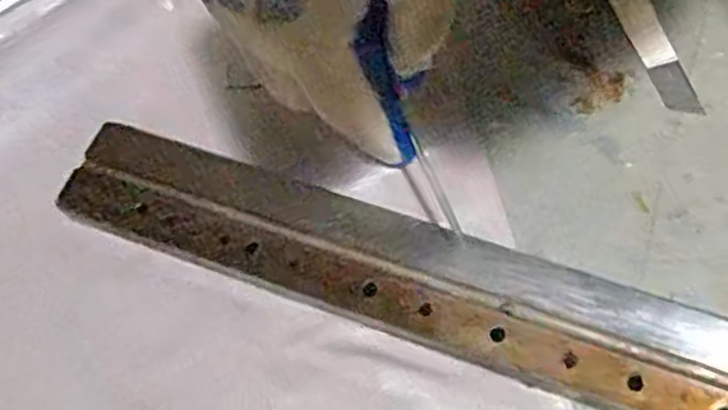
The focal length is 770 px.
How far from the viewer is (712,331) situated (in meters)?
0.336

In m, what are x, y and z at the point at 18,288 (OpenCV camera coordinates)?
(-0.168, 0.038, 0.401)

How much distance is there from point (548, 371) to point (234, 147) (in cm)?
19.5

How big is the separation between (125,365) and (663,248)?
263mm

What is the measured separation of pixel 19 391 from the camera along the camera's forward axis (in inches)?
15.11

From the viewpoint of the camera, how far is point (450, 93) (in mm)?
406

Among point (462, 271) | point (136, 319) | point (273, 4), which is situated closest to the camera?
point (273, 4)

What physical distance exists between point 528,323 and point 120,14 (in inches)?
11.29

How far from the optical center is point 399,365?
0.359 meters

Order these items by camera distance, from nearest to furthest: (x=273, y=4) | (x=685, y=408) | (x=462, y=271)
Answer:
(x=273, y=4)
(x=685, y=408)
(x=462, y=271)

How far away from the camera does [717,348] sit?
33.2 cm

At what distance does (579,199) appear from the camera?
38.4cm

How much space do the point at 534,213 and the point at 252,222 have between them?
13.8 centimetres

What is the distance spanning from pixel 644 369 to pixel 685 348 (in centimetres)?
2.1

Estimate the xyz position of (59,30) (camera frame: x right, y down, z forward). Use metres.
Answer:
(-0.172, -0.101, 0.444)

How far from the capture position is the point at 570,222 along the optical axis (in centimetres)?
37.8

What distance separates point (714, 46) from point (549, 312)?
18.4 centimetres

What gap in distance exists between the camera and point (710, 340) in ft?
1.095

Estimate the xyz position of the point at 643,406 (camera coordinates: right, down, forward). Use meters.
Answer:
(0.117, 0.083, 0.324)

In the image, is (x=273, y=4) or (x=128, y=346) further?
(x=128, y=346)

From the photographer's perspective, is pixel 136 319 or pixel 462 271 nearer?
pixel 462 271

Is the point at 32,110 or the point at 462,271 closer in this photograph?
the point at 462,271

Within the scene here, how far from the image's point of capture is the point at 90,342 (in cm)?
39.1
